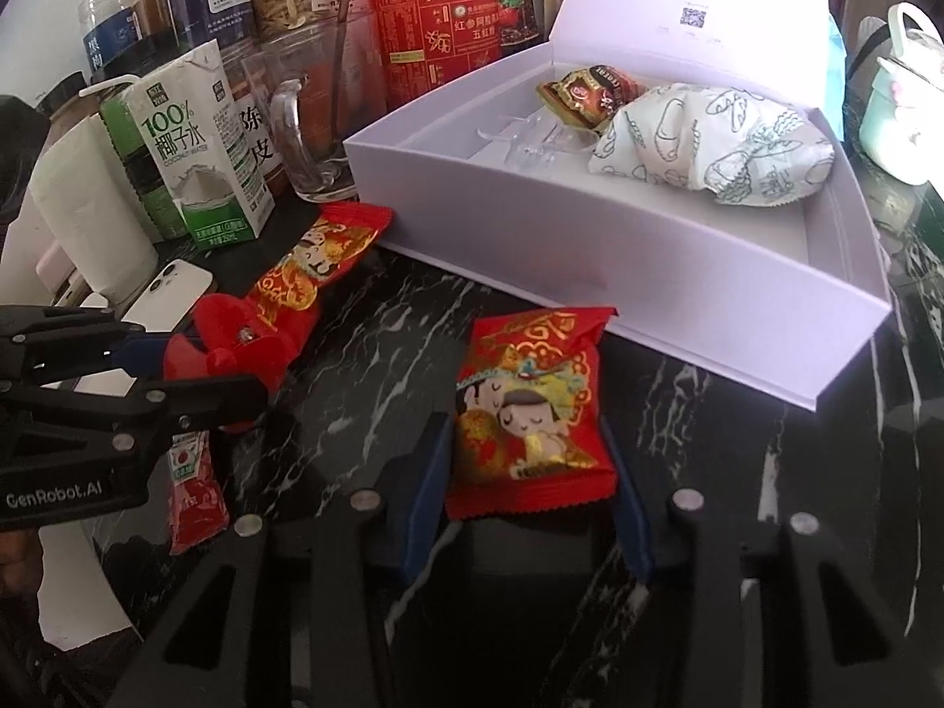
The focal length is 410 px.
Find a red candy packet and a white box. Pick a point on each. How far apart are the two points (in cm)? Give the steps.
Red candy packet: pixel (529, 450), depth ~ 10.0 cm
White box: pixel (771, 301), depth ~ 10.9 cm
Gap across the image ~ 8.5 cm
Depth gap = 10.9 - 10.0 = 0.9 cm
Straight-line distance = sqrt(gap across the image**2 + depth gap**2) = sqrt(8.5**2 + 0.9**2) = 8.5 cm
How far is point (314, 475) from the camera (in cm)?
12.1
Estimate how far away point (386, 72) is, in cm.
26.1
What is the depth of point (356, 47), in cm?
16.8
